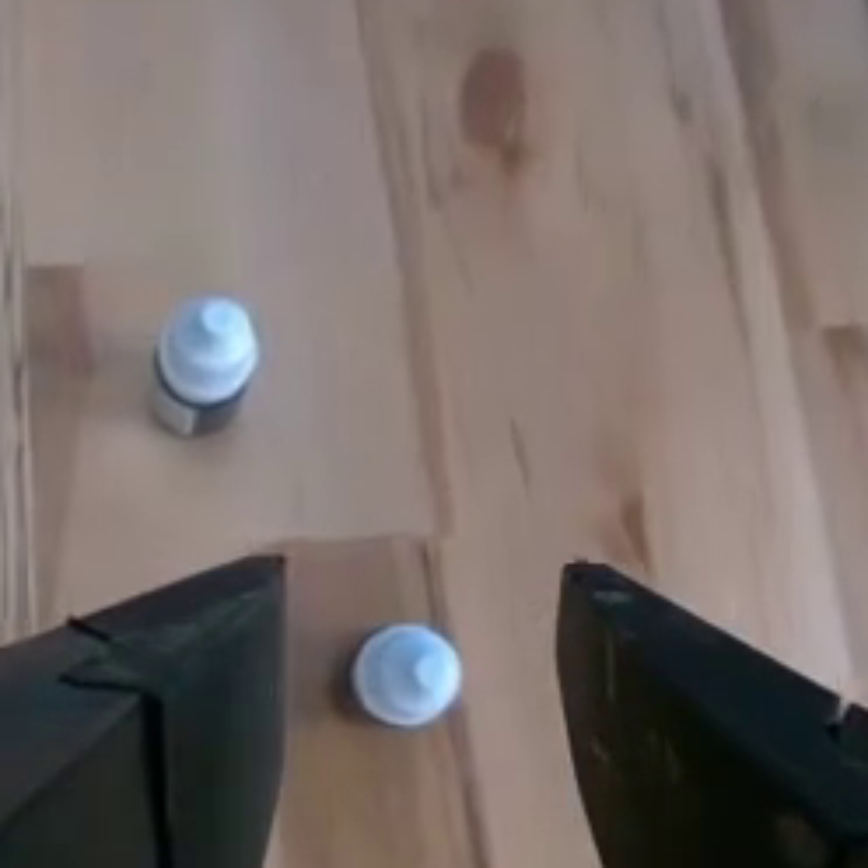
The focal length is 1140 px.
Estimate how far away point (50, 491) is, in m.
0.233
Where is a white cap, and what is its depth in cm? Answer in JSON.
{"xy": [404, 659], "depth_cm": 19.5}
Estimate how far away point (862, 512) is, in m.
0.263
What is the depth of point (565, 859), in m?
0.231
